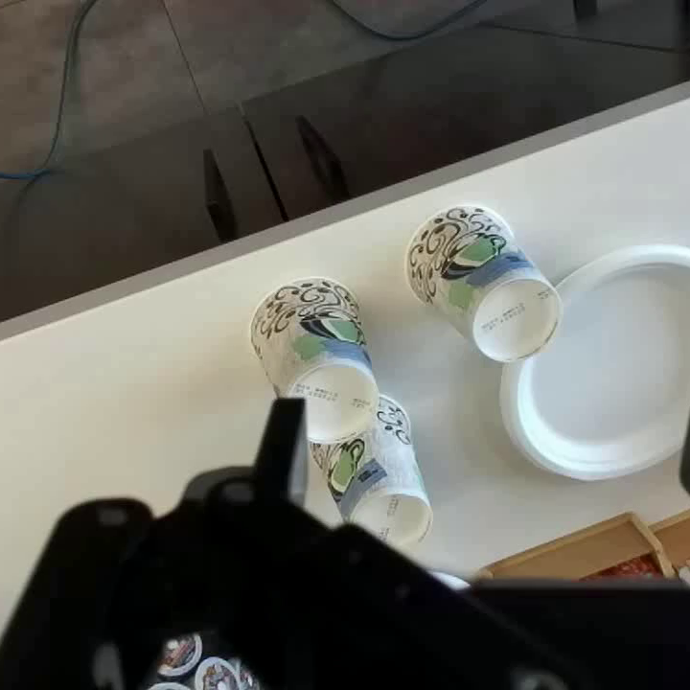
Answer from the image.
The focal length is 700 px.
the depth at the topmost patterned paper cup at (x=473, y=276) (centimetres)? 45.0cm
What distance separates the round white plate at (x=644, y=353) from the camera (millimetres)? 616mm
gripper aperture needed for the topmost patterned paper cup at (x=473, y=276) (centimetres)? 6.5cm
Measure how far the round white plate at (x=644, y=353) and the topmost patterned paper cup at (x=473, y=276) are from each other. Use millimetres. 247mm
